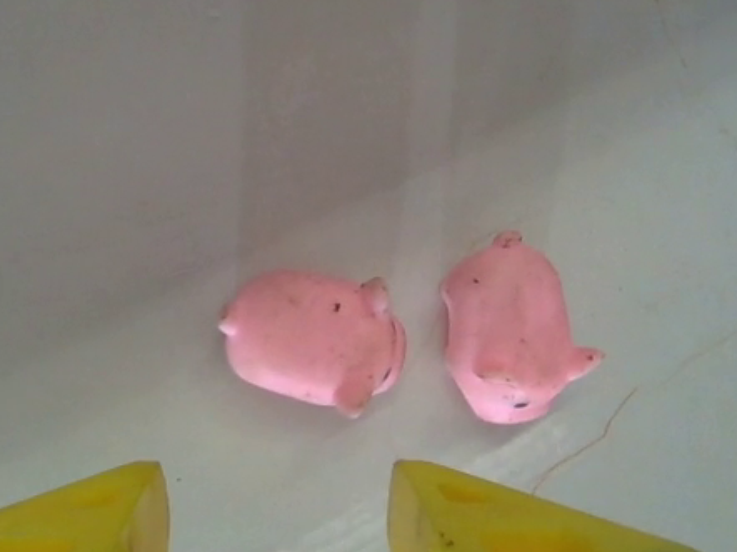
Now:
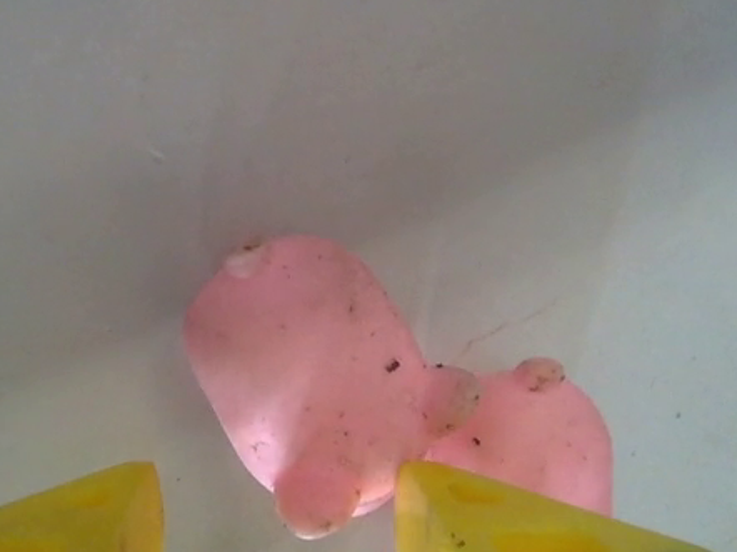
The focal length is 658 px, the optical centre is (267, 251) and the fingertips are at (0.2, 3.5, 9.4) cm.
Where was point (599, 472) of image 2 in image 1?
[553, 291]
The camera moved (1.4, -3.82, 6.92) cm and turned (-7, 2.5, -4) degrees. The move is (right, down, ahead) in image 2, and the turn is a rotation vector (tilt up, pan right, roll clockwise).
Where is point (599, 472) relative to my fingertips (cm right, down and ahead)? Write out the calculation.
In image 1: (553, 291)
Lens distortion: small
With the camera's turn undone = (553, 291) rotated by (7, -2.5, 4) degrees = (518, 229)
Disparity in y = 229 - 472 = -243 px
Pixels from centre = 229 - 251 = -22 px
Depth = (focal length · move down - pixels from centre · move ahead) / disparity = (658 · (-3.82) - (-22) · 6.92) / (-243) = (-2513.56 - (-152.24)) / (-243) = -2361.32 / (-243) = 9.7 cm
Right of the camera = (x - centre x) · depth / focal length = (599 - 267) · 9.7 / 658 = 4.9 cm
Down from the camera = (y - centre y) · depth / focal length = (472 - 251) · 9.7 / 658 = 3.3 cm
Offset = (right, down, depth) - fingertips = (4.9, 3.3, 9.7) - (0.2, 3.5, 9.4) = (4.7, -0.2, 0.3) cm
Between the fingers? maybe
